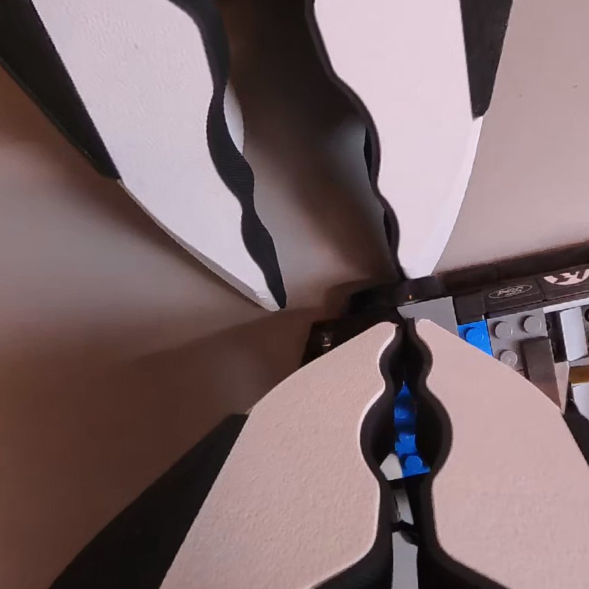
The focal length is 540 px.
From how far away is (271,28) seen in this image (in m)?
0.175

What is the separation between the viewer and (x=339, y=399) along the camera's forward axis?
98 mm

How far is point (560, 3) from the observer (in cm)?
15.7

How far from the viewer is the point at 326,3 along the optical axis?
104mm

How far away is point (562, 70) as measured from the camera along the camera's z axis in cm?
15.7

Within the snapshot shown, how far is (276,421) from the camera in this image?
0.313 ft

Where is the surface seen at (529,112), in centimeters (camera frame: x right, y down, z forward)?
(7.3, -5.5, 16.0)

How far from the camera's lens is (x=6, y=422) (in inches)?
7.66

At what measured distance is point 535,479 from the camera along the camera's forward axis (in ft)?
0.240

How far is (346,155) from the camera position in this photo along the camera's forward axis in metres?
0.171
